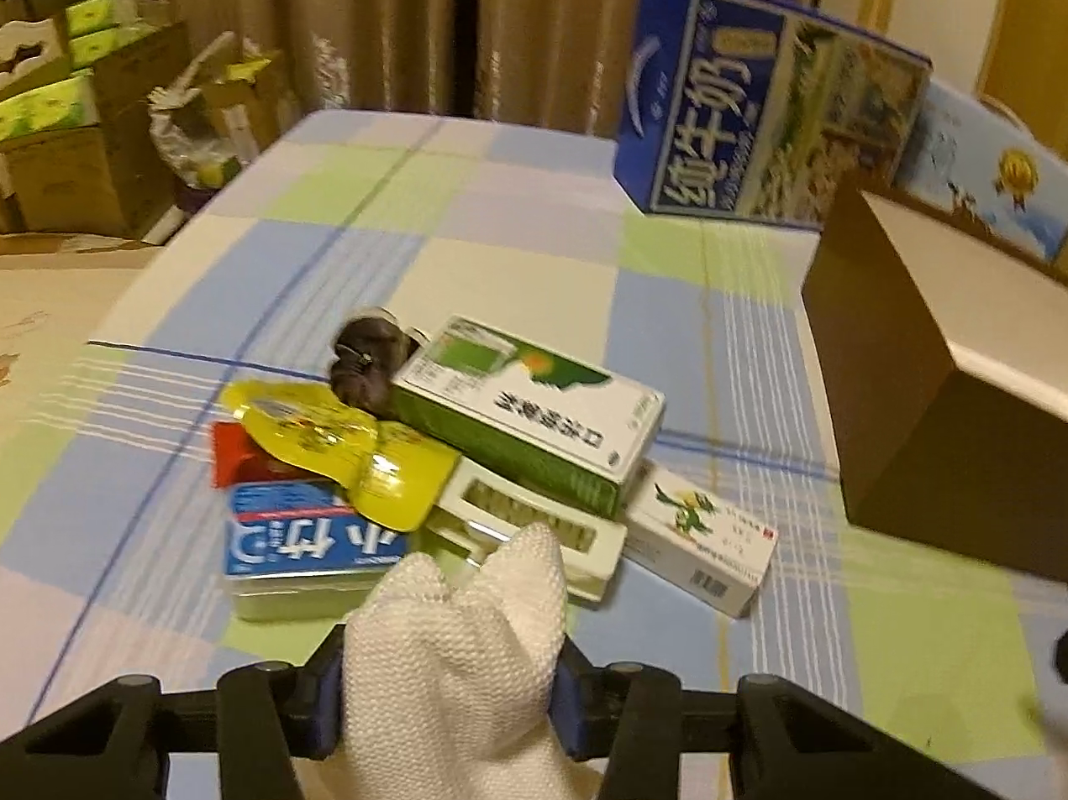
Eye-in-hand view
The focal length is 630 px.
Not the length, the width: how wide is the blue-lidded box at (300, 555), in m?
About 0.076 meters
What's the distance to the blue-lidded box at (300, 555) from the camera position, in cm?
About 24.5 centimeters
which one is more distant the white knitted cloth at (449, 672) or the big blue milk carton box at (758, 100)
The big blue milk carton box
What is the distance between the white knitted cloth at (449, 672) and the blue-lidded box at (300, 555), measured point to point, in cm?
About 13.6 centimeters
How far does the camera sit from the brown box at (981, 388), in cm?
About 21.0 centimeters
